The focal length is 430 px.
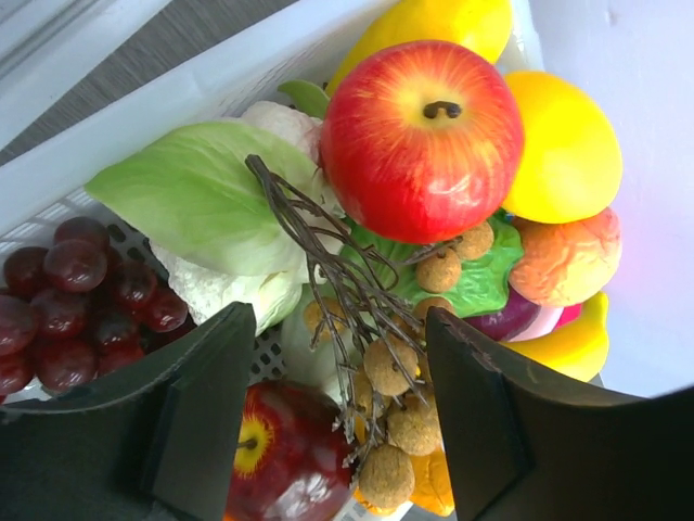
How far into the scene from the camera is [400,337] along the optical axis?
16.8cm

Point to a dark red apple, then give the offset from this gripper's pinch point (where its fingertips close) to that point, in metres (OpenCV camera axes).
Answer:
(284, 456), offset (-0.024, 0.066, 0.036)

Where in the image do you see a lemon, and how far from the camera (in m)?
[564, 147], 0.191 m

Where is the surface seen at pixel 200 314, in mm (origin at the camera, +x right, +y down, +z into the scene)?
(-67, 23, 191)

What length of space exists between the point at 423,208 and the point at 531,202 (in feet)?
0.29

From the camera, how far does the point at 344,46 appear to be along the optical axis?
8.03 inches

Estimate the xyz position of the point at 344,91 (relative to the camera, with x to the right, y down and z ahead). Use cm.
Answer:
(-0.1, -6.1, 15.2)

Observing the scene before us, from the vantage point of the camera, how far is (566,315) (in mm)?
284

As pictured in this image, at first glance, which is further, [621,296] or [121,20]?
[621,296]

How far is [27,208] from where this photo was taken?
0.12 m

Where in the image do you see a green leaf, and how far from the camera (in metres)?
(201, 195), 0.129 metres

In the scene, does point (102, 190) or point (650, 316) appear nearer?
point (102, 190)

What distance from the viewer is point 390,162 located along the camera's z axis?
14.2cm

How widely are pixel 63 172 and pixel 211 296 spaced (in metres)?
0.07

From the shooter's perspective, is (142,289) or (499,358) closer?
(499,358)

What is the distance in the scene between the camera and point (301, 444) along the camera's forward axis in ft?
0.62

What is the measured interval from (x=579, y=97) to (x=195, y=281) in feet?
0.62

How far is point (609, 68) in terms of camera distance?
0.28 metres

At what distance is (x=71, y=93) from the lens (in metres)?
0.20

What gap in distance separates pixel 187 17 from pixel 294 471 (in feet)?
0.75
